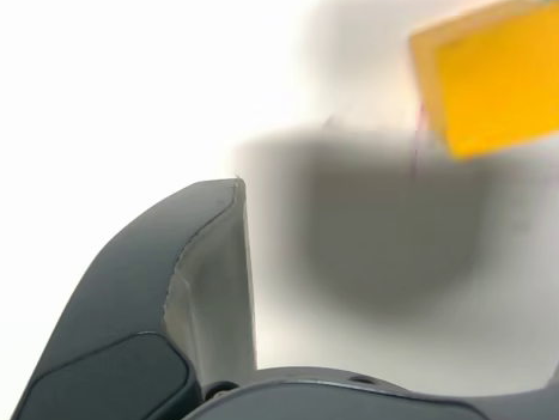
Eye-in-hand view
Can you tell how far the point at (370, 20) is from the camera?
Approximately 7.4 inches.
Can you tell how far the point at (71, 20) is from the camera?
Approximately 7.6 inches.
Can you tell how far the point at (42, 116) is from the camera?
Approximately 8.3 inches.
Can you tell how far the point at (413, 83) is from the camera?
Approximately 7.8 inches.
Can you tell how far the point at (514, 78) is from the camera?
Approximately 6.2 inches.
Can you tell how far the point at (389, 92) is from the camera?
Approximately 7.8 inches.
